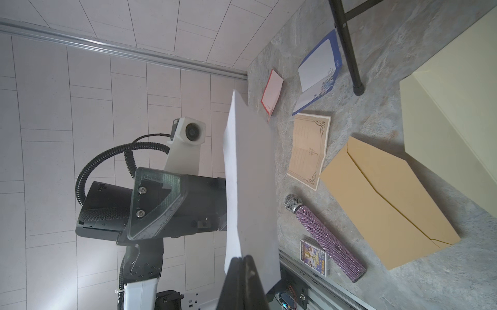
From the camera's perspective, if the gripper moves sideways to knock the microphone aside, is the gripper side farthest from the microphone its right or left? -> left
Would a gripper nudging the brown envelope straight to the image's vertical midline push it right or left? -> left
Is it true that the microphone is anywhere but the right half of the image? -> no
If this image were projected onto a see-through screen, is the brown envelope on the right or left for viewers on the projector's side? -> right
